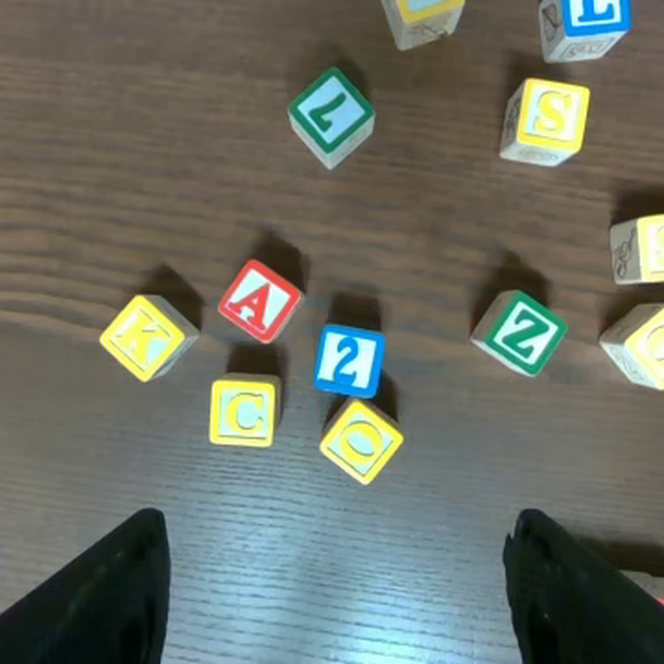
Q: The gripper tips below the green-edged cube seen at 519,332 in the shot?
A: Yes.
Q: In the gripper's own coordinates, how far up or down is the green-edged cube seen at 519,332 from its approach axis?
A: 49 millimetres down.
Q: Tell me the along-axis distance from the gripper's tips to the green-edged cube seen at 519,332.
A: 177 millimetres.
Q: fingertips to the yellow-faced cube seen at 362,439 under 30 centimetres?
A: yes
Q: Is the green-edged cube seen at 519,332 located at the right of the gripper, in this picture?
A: yes
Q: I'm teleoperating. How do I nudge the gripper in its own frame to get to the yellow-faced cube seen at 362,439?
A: 14 millimetres to the right, then 96 millimetres down, then 158 millimetres forward.
